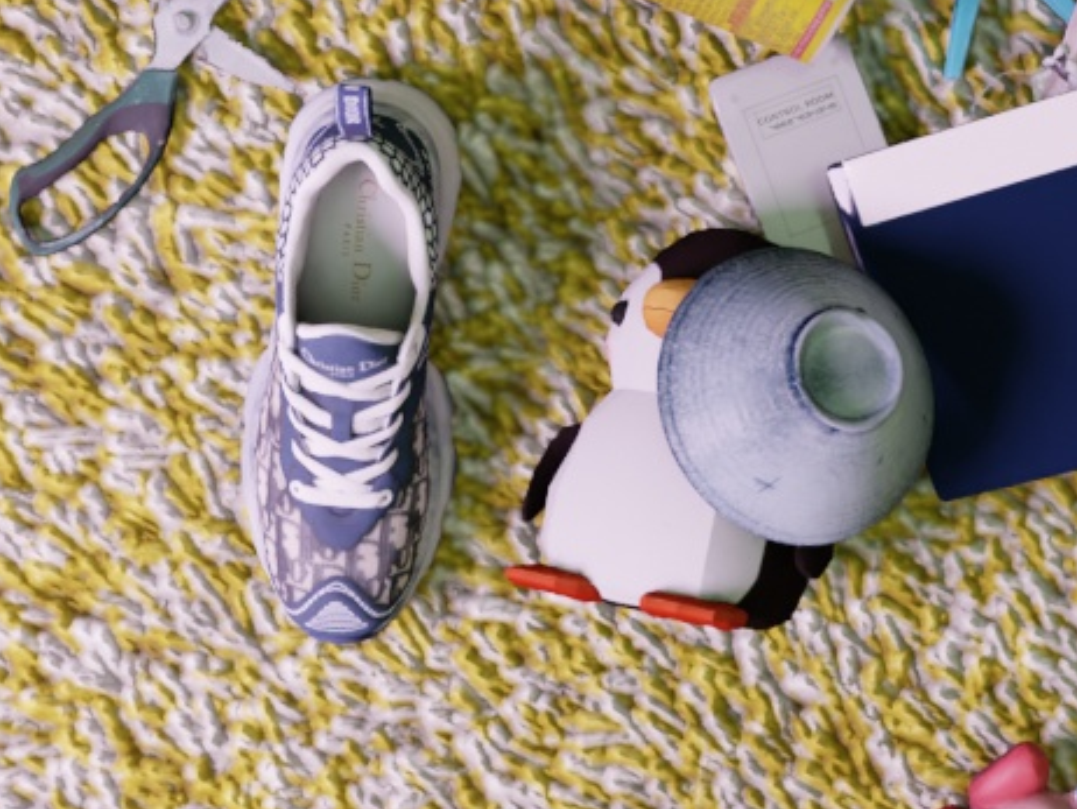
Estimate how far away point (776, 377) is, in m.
0.91
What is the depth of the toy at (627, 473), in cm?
102.1
